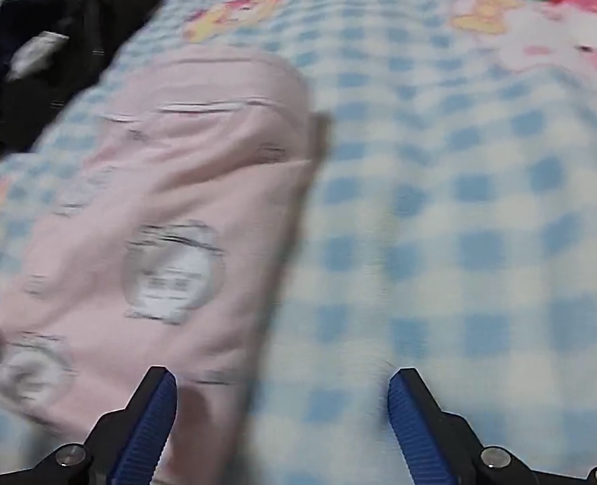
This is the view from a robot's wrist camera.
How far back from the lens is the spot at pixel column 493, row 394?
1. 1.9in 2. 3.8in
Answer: 2
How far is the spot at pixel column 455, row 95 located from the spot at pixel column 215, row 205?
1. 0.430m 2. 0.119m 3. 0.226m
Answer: 2
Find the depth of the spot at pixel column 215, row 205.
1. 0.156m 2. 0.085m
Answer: 1
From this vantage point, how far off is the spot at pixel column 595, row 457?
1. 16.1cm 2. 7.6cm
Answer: 2
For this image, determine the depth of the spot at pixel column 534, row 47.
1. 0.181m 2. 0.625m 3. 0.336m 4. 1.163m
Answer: 1
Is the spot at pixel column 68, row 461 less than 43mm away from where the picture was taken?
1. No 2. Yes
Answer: 1
